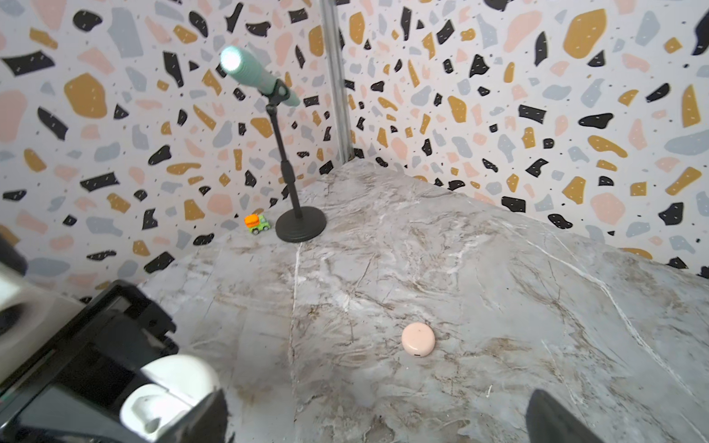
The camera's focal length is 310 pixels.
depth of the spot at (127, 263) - 0.678 metres
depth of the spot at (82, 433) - 0.172 metres
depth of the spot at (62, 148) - 0.562 metres
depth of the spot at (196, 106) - 0.686 metres
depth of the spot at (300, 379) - 0.433 metres
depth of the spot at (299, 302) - 0.543 metres
